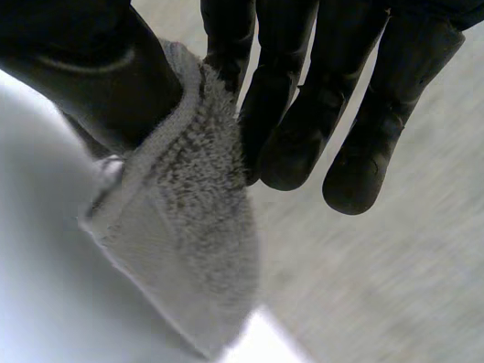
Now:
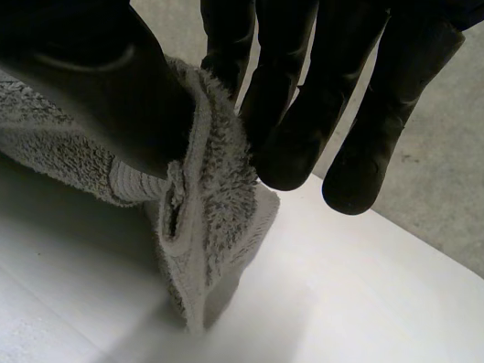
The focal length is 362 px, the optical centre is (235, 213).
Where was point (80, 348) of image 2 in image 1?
out of view
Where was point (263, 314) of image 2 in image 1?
out of view
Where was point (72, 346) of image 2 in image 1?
out of view
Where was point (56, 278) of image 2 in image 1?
out of view
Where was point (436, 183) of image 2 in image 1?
out of view
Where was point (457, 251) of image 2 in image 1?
out of view
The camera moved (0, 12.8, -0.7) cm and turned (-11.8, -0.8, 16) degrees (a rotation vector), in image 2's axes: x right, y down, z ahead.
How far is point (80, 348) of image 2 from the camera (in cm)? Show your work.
Same point in image 1: out of view, so can't triangulate
Depth ≈ 18.6 cm
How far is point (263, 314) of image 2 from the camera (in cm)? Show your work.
Same point in image 1: out of view, so can't triangulate
Depth ≈ 27.3 cm
